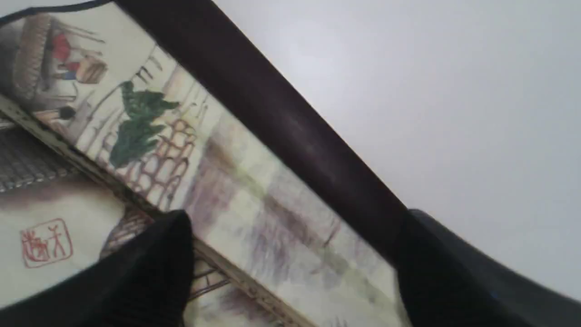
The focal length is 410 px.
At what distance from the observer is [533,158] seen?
0.16 metres

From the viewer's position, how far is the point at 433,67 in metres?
0.17

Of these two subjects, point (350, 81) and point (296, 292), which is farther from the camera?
point (350, 81)

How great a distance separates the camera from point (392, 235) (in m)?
0.14

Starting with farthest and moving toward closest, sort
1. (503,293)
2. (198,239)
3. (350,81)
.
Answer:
1. (350,81)
2. (198,239)
3. (503,293)

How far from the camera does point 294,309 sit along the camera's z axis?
5.19 inches

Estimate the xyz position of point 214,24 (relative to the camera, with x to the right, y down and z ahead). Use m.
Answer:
(-0.032, -0.046, 0.166)

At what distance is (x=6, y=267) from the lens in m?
0.14

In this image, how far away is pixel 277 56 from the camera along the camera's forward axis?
0.17 meters

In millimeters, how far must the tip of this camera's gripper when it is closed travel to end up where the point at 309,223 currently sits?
23

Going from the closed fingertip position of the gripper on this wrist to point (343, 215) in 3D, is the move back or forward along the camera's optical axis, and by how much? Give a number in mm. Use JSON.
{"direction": "forward", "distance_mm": 25}

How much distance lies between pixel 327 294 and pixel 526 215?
0.260 ft

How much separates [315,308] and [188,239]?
49 millimetres

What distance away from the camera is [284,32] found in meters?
0.17

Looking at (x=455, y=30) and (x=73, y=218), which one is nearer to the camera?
(x=73, y=218)

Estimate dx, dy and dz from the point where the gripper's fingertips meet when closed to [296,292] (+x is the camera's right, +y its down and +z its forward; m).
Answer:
(0.000, 0.020, 0.013)

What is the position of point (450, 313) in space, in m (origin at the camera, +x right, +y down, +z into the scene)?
(0.032, 0.036, 0.086)

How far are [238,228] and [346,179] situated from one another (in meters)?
0.04

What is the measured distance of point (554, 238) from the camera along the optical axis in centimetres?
14.9

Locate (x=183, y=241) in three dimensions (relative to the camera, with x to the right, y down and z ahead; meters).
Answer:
(-0.029, 0.027, 0.108)

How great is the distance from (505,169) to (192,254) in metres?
0.12

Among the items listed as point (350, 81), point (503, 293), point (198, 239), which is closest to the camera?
point (503, 293)

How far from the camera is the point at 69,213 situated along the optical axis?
143mm

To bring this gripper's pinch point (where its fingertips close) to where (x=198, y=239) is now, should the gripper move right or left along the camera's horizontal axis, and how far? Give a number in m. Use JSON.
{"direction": "left", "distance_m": 0.030}

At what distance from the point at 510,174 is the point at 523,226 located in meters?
0.02

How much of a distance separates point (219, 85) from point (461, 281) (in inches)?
4.29

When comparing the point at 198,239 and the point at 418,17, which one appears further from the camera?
the point at 418,17
